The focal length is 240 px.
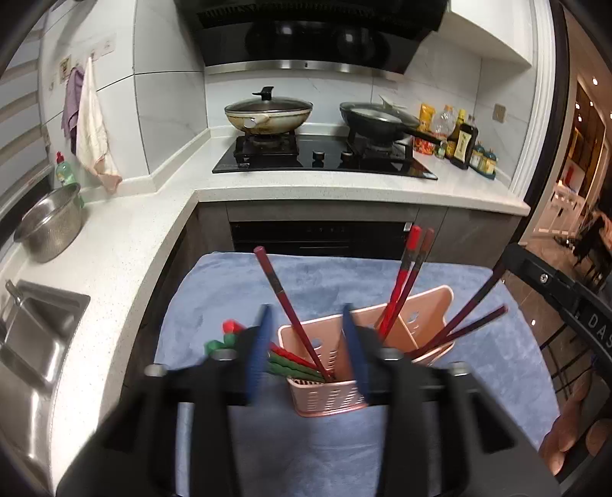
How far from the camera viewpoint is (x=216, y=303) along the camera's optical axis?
0.376 m

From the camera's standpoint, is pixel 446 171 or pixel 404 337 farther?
pixel 446 171

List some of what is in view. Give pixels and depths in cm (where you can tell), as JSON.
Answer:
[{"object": "pink perforated utensil holder", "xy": [329, 385], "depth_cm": 16.5}, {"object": "black hob", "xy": [325, 156]}, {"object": "blue towel", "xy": [313, 451]}, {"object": "steel colander", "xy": [51, 225]}, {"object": "L-shaped white counter", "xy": [126, 244], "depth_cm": 39.9}, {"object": "sink", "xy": [34, 337]}]

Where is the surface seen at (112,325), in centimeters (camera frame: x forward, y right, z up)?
(25.8, -30.0, -12.0)

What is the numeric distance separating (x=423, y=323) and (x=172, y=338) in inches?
14.66

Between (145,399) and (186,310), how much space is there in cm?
35.2

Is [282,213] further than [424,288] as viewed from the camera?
Yes

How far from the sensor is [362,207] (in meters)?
0.672

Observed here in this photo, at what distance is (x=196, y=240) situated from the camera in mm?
616

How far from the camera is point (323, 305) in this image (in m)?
0.385

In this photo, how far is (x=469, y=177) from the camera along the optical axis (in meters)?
0.819

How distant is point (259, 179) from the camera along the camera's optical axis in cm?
62.8

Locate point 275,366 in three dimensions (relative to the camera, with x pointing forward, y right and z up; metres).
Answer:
(0.133, -0.019, -0.074)

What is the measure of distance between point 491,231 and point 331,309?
86.3 cm

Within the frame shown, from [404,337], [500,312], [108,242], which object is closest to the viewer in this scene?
[500,312]

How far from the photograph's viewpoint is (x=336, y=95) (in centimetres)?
93.0

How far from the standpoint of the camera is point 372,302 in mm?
390

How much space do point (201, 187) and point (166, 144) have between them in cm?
23.7
